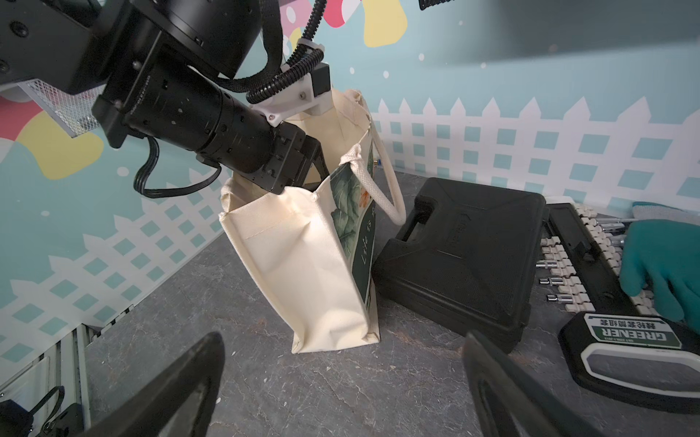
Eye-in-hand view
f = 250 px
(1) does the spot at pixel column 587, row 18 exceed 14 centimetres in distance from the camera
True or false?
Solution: True.
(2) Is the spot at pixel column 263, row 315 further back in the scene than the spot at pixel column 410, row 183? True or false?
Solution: False.
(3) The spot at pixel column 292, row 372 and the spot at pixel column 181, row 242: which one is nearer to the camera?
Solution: The spot at pixel column 292, row 372 and the spot at pixel column 181, row 242 differ in depth, and the closer of them is the spot at pixel column 292, row 372.
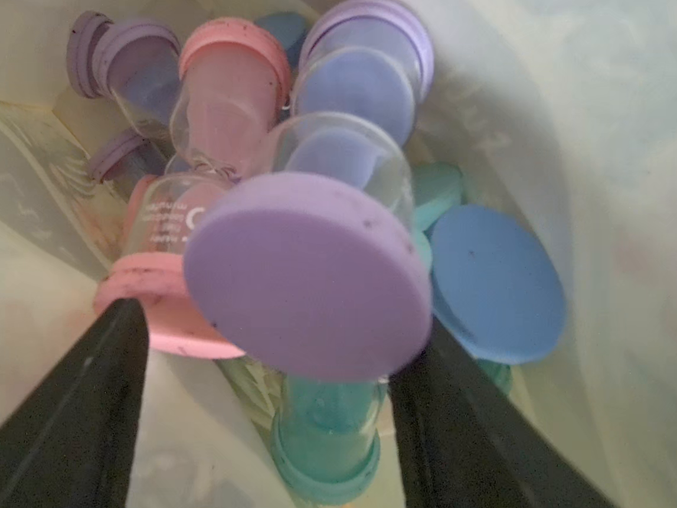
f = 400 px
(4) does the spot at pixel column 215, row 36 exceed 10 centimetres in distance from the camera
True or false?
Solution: True.
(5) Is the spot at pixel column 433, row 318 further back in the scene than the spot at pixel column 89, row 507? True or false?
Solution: True.
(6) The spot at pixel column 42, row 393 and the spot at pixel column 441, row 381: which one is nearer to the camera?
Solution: The spot at pixel column 42, row 393 and the spot at pixel column 441, row 381 differ in depth, and the closer of them is the spot at pixel column 42, row 393.
